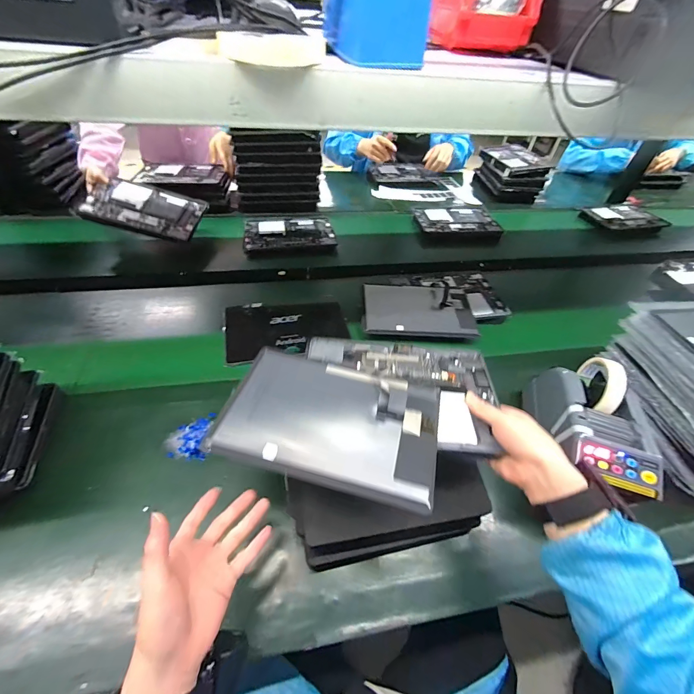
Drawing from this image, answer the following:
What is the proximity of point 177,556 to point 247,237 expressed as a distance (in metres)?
0.81

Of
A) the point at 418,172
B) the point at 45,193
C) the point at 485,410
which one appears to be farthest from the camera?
the point at 418,172

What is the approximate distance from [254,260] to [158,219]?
0.827 ft

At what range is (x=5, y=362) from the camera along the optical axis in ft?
1.54

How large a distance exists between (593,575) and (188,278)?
876 mm

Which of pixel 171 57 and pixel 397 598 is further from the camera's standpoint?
pixel 397 598

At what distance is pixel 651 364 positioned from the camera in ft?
1.86

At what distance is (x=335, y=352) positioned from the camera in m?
0.48

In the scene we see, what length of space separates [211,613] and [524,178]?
1.45 metres

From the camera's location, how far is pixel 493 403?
43.2cm

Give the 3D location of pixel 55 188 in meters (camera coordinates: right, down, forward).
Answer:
(-0.847, -0.460, 0.962)

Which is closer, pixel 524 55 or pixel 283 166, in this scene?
pixel 524 55

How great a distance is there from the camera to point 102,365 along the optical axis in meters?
0.65

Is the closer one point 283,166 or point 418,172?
point 283,166

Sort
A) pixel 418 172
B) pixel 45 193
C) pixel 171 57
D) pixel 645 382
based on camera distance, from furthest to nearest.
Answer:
pixel 418 172 > pixel 45 193 > pixel 645 382 > pixel 171 57

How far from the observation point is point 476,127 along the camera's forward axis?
354 mm

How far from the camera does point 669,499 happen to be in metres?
0.56

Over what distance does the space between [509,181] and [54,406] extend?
1.41 metres

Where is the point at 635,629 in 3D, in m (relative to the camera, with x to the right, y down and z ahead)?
(0.232, 0.227, 0.266)

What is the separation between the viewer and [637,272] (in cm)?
105.1

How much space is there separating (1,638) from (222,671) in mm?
287

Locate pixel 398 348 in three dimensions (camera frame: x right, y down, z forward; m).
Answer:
(0.077, 0.002, 0.492)

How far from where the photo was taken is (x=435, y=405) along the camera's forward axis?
414 millimetres
